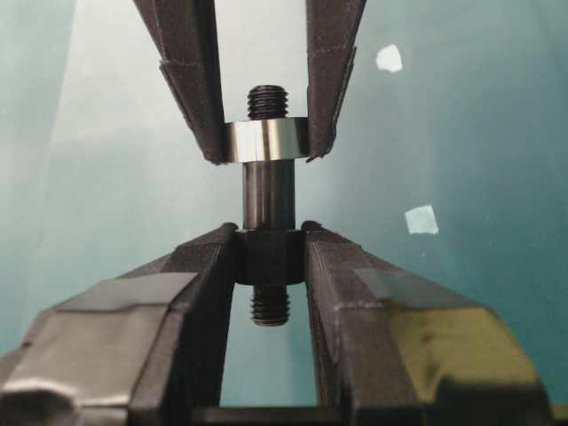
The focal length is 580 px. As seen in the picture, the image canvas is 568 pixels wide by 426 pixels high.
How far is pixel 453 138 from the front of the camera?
0.26 meters

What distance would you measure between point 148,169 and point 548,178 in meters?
0.18

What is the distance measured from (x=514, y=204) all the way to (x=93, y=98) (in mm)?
219

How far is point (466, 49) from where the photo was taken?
0.28 metres

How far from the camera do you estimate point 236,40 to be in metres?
0.31

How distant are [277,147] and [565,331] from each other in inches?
5.20

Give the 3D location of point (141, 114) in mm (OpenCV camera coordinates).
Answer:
(-72, -55, 300)

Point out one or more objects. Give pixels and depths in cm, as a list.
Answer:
- washer (264, 141): 15.7 cm
- shaft (268, 202): 16.1 cm

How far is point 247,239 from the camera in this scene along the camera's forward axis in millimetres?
158

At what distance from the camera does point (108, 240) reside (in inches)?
10.60

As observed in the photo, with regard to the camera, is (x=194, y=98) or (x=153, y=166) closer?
(x=194, y=98)

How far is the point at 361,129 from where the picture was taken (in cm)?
26.7

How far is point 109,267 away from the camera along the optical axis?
0.26m

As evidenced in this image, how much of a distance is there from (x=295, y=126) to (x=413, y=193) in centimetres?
10.5

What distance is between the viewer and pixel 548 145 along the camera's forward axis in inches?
9.61

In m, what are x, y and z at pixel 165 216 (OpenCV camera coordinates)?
(-0.053, -0.002, 0.268)

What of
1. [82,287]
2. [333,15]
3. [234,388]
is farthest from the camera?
[82,287]

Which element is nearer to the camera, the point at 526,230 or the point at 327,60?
the point at 327,60
